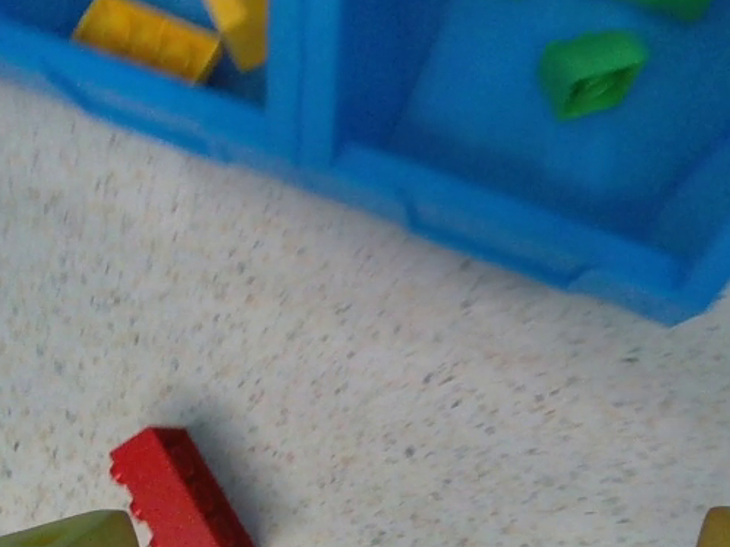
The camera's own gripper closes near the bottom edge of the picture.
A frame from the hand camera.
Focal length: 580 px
What's the approach-axis offset to the red block @ <179, 499> from the fingertips? I need it in centimeters.

9.2

Report fingertip-to-green lego @ <588, 72> range. I need it in centimeters.

21.2

Lateral shift needed to align the end effector with the yellow lego @ <128, 28>? I need it in centimeters.

12.9 left

The red block @ <179, 499> is on the left or the right of the end effector?

left

How far should I advance the hand so its fingertips are level with the yellow lego @ <128, 28>? I need it in centimeters.

22.1

